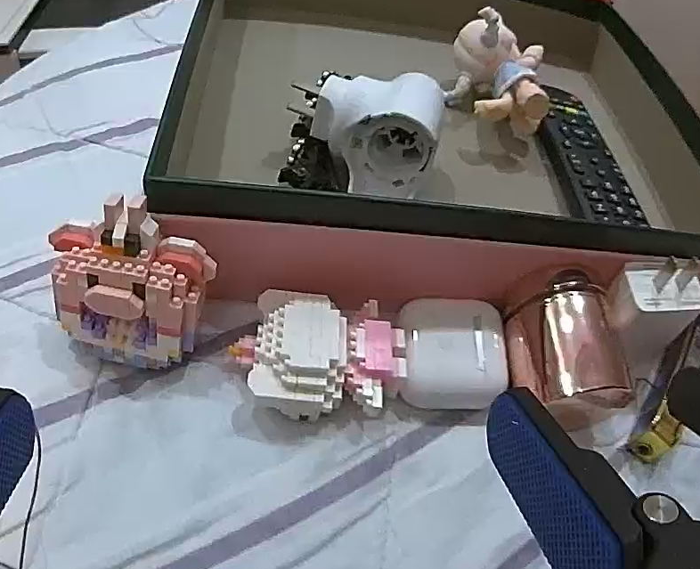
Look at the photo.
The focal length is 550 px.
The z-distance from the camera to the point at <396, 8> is 34.0 centimeters.
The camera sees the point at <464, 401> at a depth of 19.5 centimeters.
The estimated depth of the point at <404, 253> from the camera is 19.0 centimeters.
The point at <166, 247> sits 16.5 centimeters from the camera.
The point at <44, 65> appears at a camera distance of 27.5 centimeters.
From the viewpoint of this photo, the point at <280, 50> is 31.0 centimeters away.
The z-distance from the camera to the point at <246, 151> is 25.3 centimeters.
